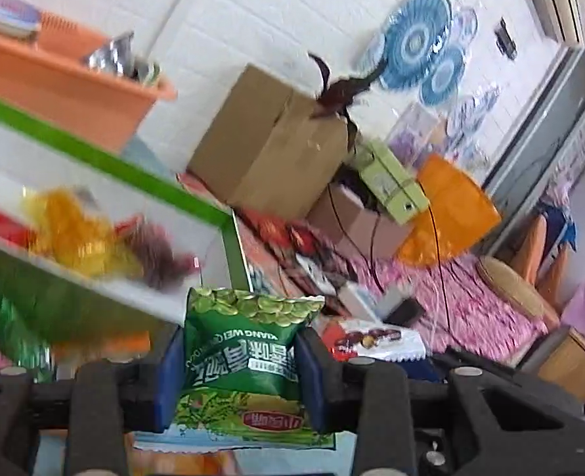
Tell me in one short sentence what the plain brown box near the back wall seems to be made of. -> It seems to be made of cardboard.
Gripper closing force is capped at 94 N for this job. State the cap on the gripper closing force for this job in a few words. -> 94 N
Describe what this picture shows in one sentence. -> A black gripper holds a packet with printed lettering in front of a white box with green edges, with containers and blue plates on a white wall behind.
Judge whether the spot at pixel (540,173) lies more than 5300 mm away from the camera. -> Nope
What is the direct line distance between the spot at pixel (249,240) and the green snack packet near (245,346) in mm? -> 701
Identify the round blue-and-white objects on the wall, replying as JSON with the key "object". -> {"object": "decorative plates"}
